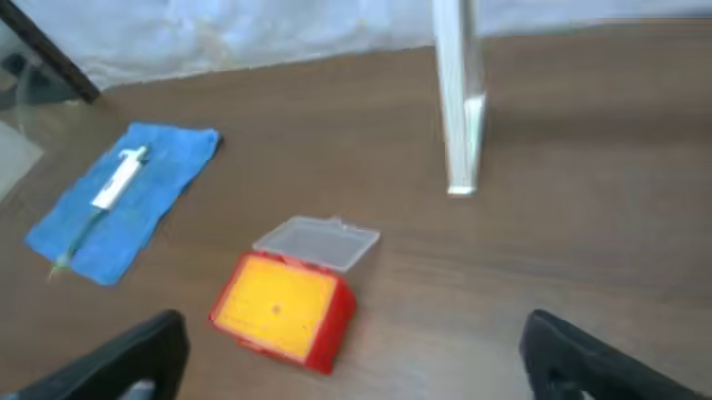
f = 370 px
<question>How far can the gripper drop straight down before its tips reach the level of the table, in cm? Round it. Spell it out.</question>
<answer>Twenty-six centimetres</answer>
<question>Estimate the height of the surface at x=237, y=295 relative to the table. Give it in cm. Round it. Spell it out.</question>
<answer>Six centimetres</answer>
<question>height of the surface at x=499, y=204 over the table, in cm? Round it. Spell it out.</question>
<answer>Zero centimetres</answer>
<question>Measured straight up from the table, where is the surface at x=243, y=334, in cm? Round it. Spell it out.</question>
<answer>Six centimetres</answer>
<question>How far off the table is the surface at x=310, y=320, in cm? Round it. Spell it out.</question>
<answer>Six centimetres</answer>
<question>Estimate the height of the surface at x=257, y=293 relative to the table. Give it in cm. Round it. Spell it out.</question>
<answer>Six centimetres</answer>
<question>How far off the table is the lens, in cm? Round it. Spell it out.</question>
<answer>Thirty-six centimetres</answer>
